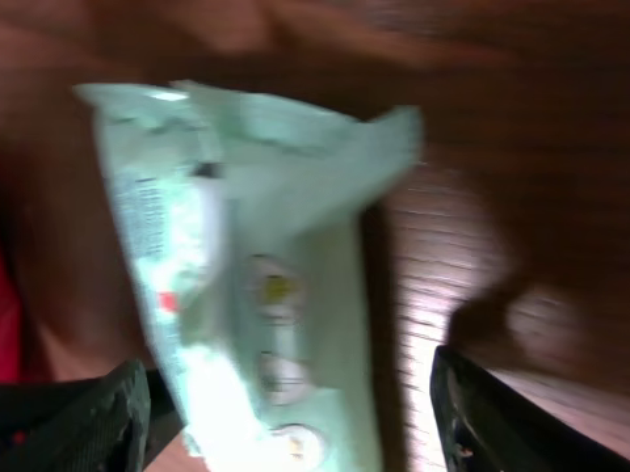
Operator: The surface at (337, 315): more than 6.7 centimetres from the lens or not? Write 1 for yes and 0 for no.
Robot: 1
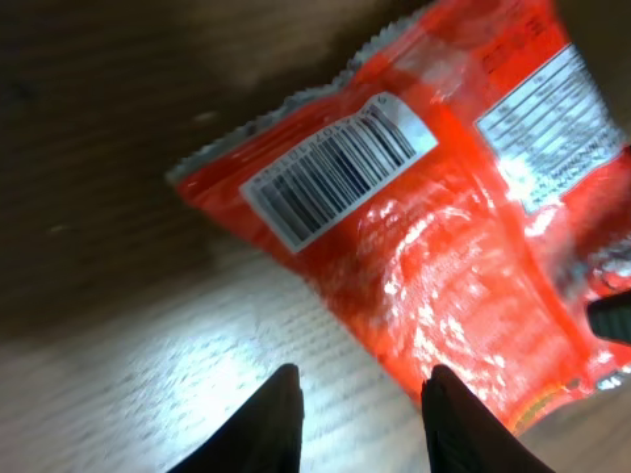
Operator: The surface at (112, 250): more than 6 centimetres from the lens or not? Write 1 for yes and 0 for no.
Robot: 1
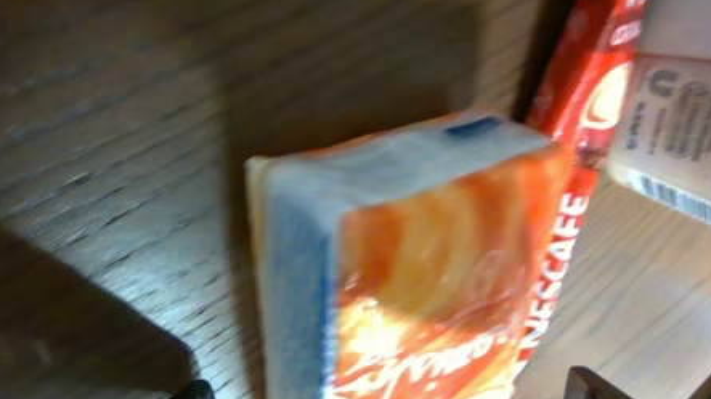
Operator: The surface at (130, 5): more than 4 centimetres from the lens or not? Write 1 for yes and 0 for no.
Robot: 1
